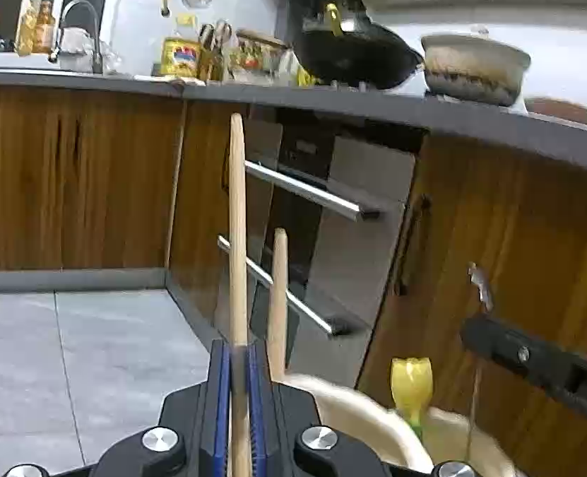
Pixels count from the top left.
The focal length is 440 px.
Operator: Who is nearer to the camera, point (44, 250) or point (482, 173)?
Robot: point (482, 173)
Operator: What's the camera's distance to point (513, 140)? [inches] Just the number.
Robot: 18.0
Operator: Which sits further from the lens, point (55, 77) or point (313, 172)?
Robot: point (55, 77)
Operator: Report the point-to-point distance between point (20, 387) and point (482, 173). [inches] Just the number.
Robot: 44.0
